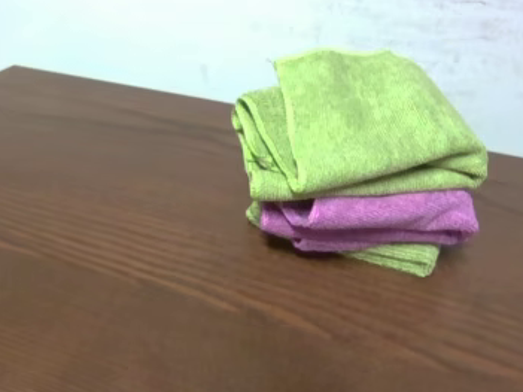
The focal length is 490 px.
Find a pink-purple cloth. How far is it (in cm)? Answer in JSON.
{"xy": [344, 222], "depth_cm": 32.3}
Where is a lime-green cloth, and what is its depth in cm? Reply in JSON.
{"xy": [410, 258], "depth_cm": 36.1}
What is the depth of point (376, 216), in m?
0.324
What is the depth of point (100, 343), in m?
0.305
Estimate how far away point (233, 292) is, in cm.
34.8
